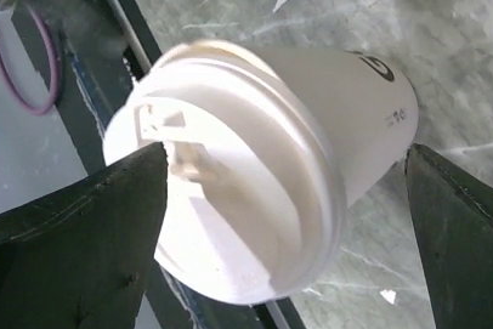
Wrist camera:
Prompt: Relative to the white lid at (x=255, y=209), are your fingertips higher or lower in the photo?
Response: higher

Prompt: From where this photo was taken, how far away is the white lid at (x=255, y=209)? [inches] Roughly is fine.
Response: 5in

